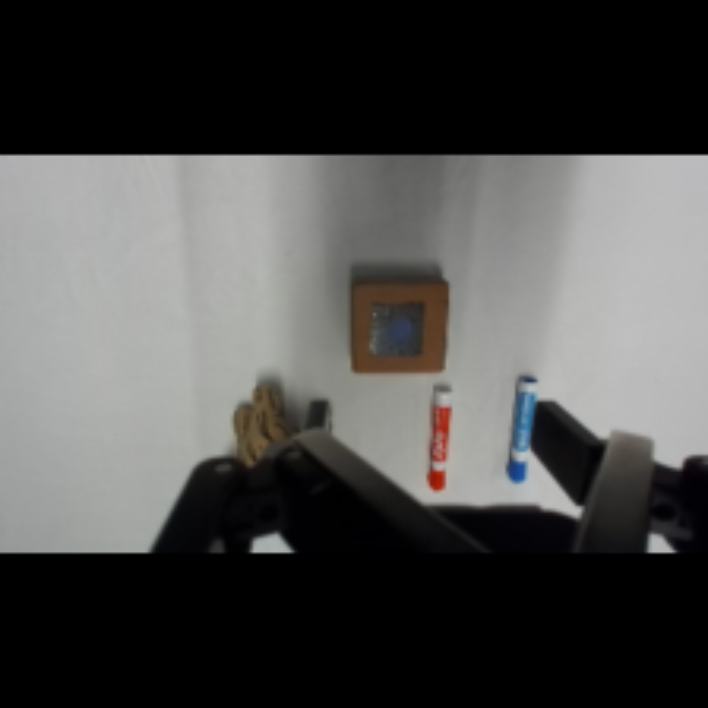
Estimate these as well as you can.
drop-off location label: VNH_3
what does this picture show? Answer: a robot gripper over a whitish surface with two markers, a brown square object and some tan cord.
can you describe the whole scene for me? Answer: a dark gripper reaches in over a pale, slightly creased surface. a red marker and a blue marker lie near it, with a brown square box-like object further up and a bundle of tan cord off to the left.
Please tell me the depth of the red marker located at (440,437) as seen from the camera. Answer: I'd say 419 mm.
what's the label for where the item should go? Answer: it's VNH_3
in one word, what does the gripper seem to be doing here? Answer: grasping
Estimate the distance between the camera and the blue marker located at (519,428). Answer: Roughly 421 mm.
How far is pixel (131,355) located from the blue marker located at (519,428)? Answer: It comes to 424 mm.
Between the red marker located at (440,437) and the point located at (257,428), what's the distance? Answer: Looks like 196 mm.
